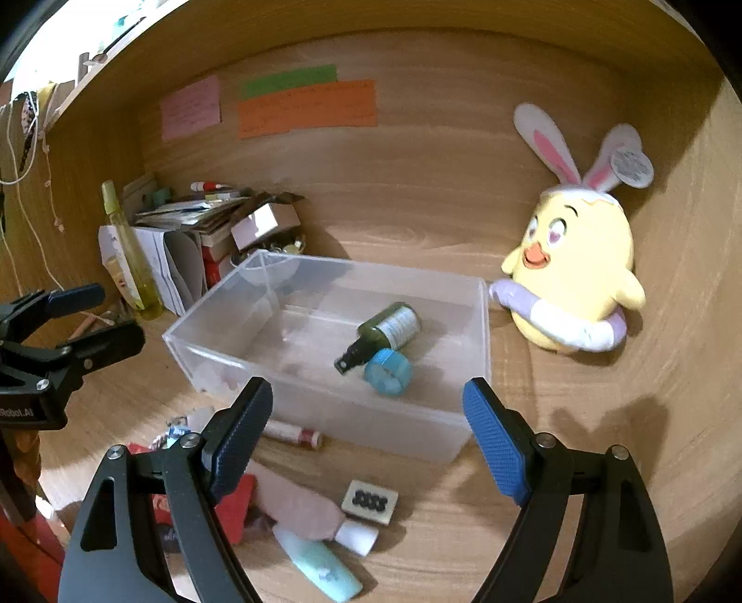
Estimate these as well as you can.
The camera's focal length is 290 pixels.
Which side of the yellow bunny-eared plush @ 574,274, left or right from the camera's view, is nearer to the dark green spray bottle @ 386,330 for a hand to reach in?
left
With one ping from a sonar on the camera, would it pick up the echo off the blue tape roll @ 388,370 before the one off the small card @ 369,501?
no
